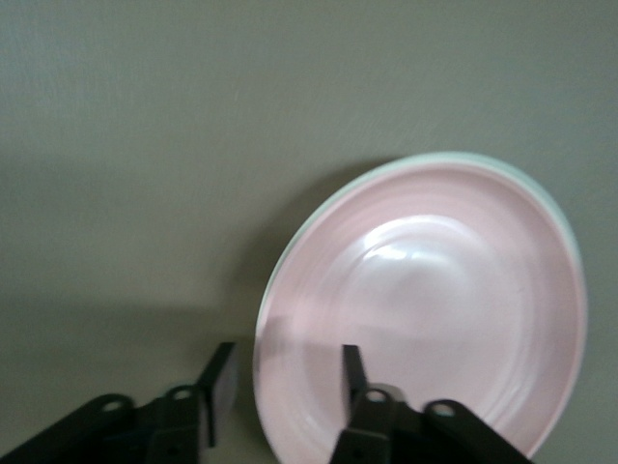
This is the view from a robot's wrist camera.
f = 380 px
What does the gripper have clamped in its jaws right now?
Nothing, the jaws are open
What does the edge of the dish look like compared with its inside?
The rim is a pale, slightly greenish white, while the inside is light pink.
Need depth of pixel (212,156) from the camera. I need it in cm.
18.5 cm.
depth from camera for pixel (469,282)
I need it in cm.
21.1 cm.
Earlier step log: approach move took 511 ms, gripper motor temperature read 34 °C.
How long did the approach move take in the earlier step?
511 ms
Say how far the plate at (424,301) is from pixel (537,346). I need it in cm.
8.1 cm.
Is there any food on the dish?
No, the dish is empty.
